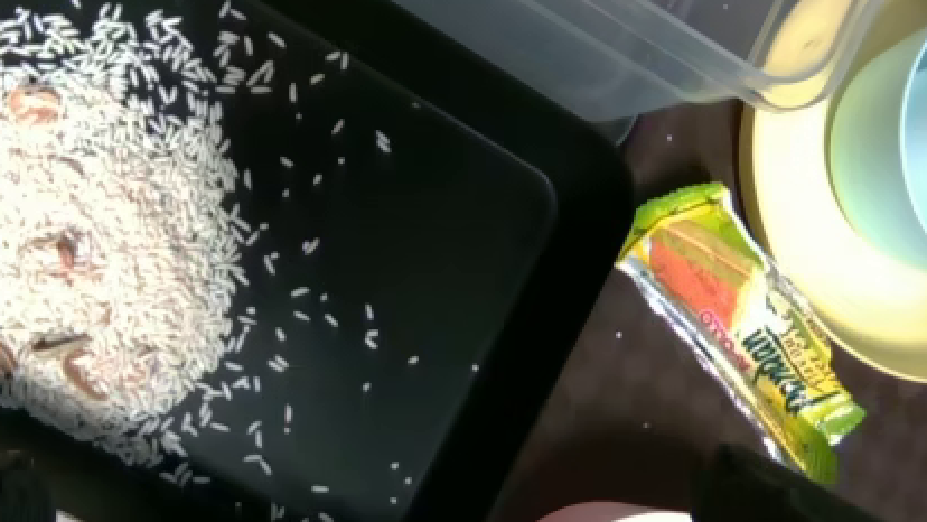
So, the snack wrapper at x=710, y=283 or the yellow plate at x=925, y=328, which would you say is farther from the gripper's fingertips?
A) the snack wrapper B) the yellow plate
Answer: B
The black tray at x=473, y=225: move left or right to align with the gripper?
A) left B) right
Answer: A
do the fingertips overshoot the black tray at x=473, y=225 when the gripper goes 100 mm forward?
A) No B) Yes
Answer: A
If the robot picked up the yellow plate at x=925, y=328 and carried it over to the black tray at x=473, y=225, would it move up or down in the image?
A) up B) down
Answer: A
